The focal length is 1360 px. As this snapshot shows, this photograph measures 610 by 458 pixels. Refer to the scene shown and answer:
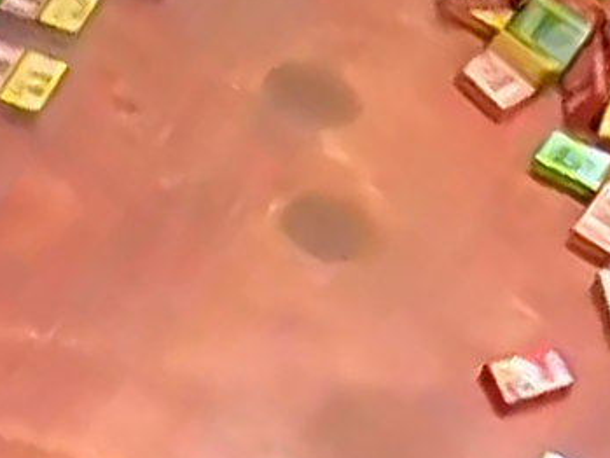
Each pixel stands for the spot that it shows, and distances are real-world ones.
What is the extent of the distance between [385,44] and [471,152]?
0.189 ft

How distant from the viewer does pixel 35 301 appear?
0.445 m

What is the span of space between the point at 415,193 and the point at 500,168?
3.3cm

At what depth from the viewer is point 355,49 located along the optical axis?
52.4cm

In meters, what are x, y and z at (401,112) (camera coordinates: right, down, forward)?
(0.035, -0.043, 0.509)

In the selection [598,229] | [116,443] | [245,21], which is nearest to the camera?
[116,443]

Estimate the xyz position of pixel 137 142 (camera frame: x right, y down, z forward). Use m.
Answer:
(-0.060, -0.031, 0.488)

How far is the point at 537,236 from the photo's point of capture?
1.569 ft

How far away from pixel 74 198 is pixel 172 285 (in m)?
0.048

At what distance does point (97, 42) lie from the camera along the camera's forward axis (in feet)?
1.669

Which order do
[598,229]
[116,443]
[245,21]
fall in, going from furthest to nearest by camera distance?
[245,21] → [598,229] → [116,443]

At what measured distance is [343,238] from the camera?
18.78 inches

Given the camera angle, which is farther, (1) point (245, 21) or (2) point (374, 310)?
(1) point (245, 21)

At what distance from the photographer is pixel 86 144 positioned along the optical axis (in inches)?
19.03

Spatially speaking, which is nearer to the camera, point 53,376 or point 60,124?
point 53,376

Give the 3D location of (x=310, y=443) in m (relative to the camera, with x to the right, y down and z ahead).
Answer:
(0.002, 0.068, 0.428)

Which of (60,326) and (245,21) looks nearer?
(60,326)

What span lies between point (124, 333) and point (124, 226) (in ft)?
0.140

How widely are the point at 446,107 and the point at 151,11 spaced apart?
118 millimetres

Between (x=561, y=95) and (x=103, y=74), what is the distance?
169mm

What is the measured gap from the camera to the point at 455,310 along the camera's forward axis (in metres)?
0.461

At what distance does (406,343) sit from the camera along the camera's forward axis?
17.86 inches

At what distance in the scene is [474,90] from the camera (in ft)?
1.675
